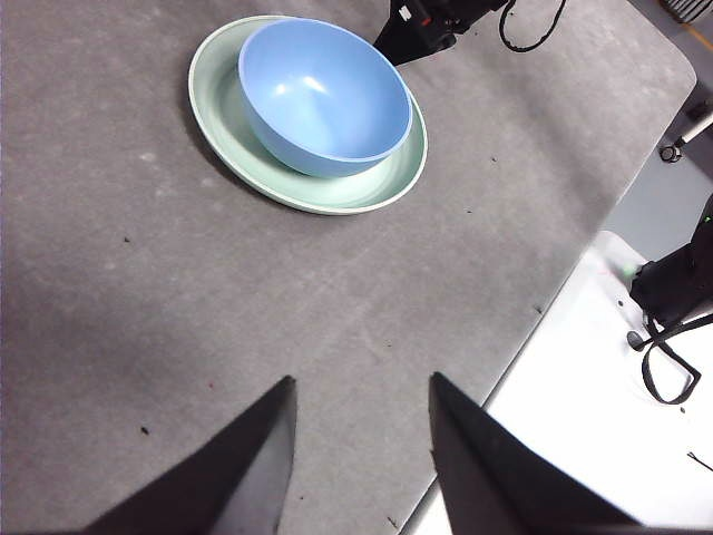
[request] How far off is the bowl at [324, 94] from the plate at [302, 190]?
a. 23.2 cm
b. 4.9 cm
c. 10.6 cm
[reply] c
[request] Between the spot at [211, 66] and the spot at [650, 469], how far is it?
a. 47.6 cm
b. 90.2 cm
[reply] a
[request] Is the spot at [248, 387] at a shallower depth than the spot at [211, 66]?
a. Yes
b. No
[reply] a
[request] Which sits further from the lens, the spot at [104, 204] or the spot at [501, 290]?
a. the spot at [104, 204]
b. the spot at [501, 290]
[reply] b
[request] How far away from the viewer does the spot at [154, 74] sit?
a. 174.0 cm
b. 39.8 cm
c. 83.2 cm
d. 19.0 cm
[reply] b
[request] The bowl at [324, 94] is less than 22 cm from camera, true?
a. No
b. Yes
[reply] a
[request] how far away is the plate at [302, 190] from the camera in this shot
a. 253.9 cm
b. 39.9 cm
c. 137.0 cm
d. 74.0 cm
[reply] b
